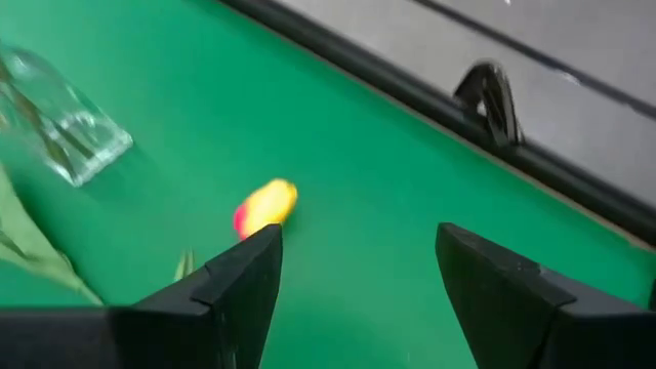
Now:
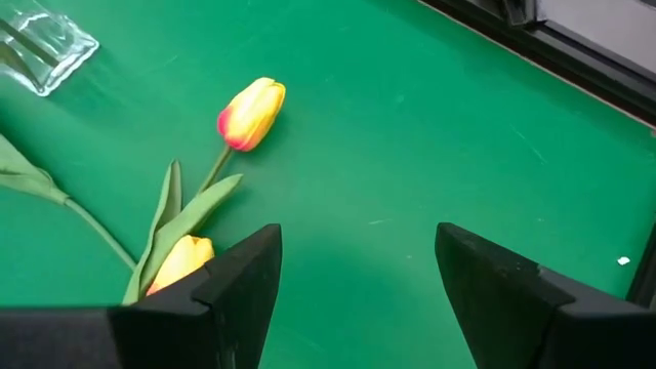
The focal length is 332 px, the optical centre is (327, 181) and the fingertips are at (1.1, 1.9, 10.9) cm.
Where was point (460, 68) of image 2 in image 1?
[454, 174]
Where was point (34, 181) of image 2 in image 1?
[54, 267]
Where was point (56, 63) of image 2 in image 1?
[94, 157]
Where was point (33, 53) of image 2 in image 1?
[75, 148]
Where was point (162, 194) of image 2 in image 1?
[175, 277]
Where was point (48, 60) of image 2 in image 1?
[87, 155]
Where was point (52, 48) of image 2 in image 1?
[92, 144]
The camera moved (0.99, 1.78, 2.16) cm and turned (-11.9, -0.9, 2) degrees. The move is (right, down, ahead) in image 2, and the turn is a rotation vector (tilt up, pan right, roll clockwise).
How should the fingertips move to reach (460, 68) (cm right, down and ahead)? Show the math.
Same point in image 1: (454, 174)
Lens distortion: small
Without the rotation = (454, 174) rotated by (11.9, 0.9, -2) degrees = (462, 99)
Shift in y = 99 - 68 = 31 px
Pixels from centre = 99 - 181 = -82 px
Depth = (focal length * move down - pixels from centre * move ahead) / shift = (332 * 1.78 - (-82) * 2.16) / 31 = (590.96 - (-177.12)) / 31 = 768.08 / 31 = 24.8 cm
Right of the camera ~ 10.1 cm
Down from the camera ~ -8.5 cm
From the fingertips = (right, down, depth) - fingertips = (10.1, -8.5, 24.8) - (1.1, 1.9, 10.9) = (9.0, -10.4, 13.9) cm
If I closed now, would that point be between the fingertips? no
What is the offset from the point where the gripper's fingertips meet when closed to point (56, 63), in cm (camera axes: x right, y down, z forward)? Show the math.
Same point in image 1: (94, 157)
Lens distortion: small
Without the rotation = (94, 157) rotated by (11.9, 0.9, -2) degrees = (92, 95)
Shift in x = 92 - 56 = 36 px
Pixels from centre = 92 - 327 = -235 px
Depth = (focal length * move right - pixels from centre * move ahead) / shift = (332 * 0.99 - (-235) * 2.16) / 36 = (328.68 - (-507.6)) / 36 = 836.28 / 36 = 23.2 cm
Right of the camera ~ -19.2 cm
Down from the camera ~ -8.4 cm
From the fingertips = (right, down, depth) - fingertips = (-19.2, -8.4, 23.2) - (1.1, 1.9, 10.9) = (-20.3, -10.3, 12.3) cm
If I closed now, would that point be between the fingertips? no
